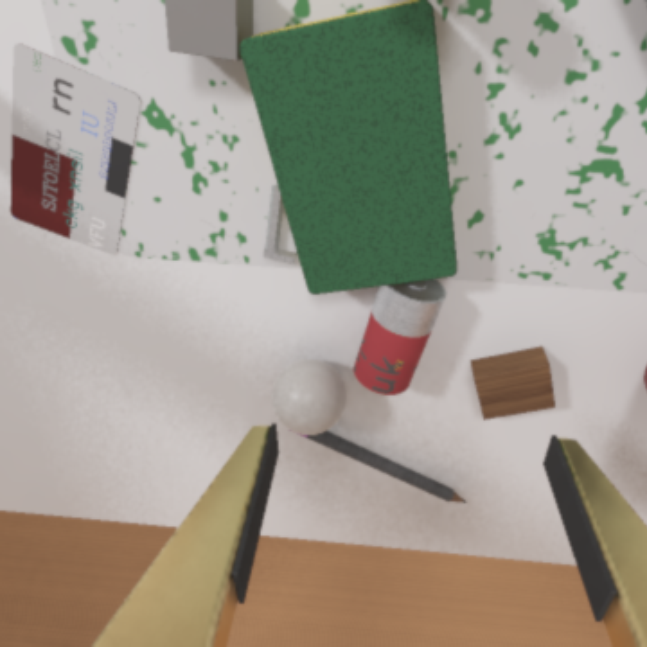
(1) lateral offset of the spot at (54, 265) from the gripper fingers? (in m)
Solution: The left/right gap between the gripper fingers and the spot at (54, 265) measures 0.185 metres to the left.
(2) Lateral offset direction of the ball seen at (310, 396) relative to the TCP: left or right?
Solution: With respect to the fingers, the ball seen at (310, 396) is located on the left.
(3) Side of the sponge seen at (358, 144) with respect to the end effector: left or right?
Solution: The sponge seen at (358, 144) lies to the gripper's left.
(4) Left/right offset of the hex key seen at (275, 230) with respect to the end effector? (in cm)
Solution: Centering the tool tip on the hex key seen at (275, 230) calls for a sideways translation of 6.0 centimetres to the left.
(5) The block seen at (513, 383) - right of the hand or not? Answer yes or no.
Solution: Yes.
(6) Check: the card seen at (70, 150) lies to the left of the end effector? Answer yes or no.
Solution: Yes.
